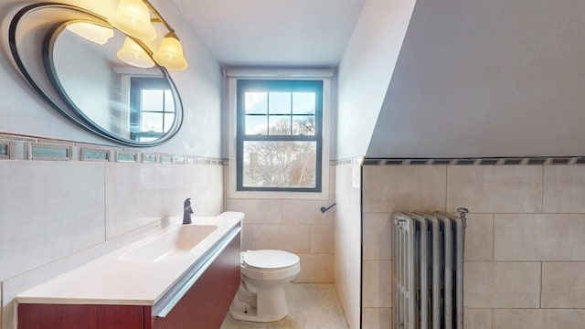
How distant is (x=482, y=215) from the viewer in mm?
1565

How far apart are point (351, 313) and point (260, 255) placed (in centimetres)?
77

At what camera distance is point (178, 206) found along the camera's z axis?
1575mm

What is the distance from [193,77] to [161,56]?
574 mm

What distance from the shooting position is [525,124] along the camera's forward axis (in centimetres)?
131

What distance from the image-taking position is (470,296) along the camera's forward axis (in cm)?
158

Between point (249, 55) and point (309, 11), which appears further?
point (249, 55)

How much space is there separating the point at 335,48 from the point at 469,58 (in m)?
1.26

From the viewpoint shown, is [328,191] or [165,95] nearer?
[165,95]

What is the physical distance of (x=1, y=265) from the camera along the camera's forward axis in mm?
650

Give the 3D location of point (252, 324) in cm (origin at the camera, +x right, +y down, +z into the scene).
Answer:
(-29, 117, 189)

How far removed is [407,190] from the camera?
5.16 feet

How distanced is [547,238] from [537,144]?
595mm

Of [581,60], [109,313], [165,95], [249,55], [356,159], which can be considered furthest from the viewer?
[249,55]

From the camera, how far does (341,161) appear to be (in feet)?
7.25

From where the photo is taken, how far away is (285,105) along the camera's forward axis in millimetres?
2580

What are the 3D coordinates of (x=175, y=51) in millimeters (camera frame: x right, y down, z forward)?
(-580, -562, 1288)

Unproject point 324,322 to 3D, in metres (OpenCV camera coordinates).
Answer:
(0.23, 1.17, 1.92)

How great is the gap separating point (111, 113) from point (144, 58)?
0.40m

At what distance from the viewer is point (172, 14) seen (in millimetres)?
1546

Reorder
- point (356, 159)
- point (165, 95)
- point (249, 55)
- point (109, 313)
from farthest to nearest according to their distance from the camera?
point (249, 55), point (356, 159), point (165, 95), point (109, 313)

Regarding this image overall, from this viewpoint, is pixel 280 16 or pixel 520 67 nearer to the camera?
pixel 520 67

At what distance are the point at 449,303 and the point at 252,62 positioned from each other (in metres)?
2.31
